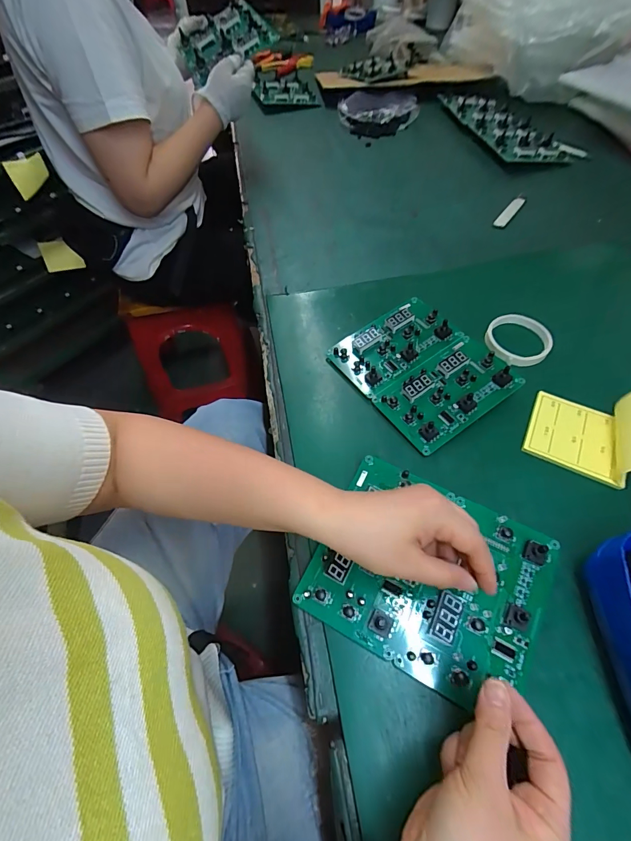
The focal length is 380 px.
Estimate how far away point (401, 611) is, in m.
0.35
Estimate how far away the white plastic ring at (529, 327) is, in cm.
55.5
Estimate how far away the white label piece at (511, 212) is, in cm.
77.5
